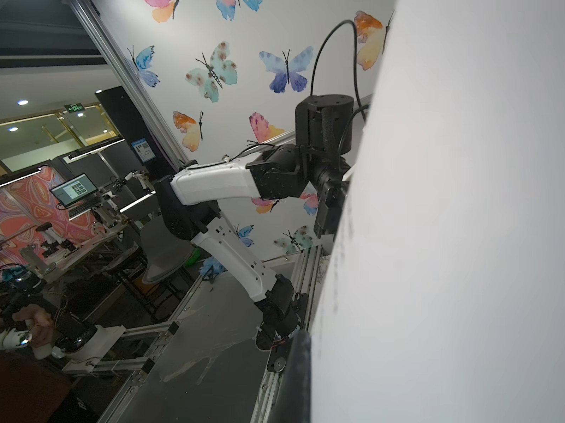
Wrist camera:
Query: Guess how far the spot at pixel (255, 172) is from the lens. Measure in mm.
Result: approx. 331 mm
Query: What's the depth to the spot at pixel (235, 146)? Measure in mm.
Result: approx. 750 mm
Query: Taking depth into account, what's the distance between the spot at pixel (151, 136) and the spot at pixel (222, 350)? Measure in mm.
Result: approx. 670 mm
